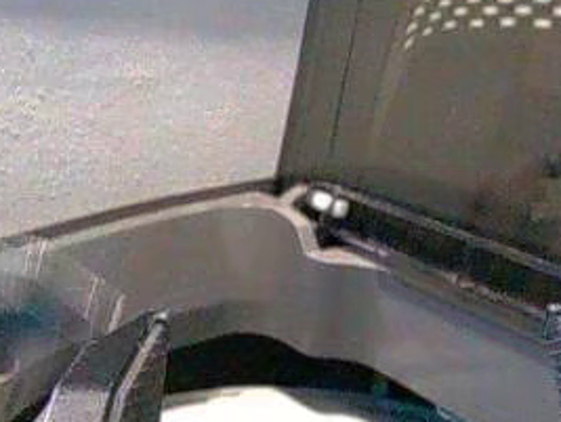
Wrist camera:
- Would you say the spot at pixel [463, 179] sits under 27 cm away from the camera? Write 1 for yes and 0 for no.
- 0
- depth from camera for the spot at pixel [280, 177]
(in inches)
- 22.8 in
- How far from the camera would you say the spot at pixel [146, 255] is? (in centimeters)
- 51.3 cm
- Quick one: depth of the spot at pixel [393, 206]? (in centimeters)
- 51.9 cm
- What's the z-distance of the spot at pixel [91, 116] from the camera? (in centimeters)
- 66.8 cm
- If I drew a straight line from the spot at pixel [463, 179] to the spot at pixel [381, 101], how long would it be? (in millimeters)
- 74 mm
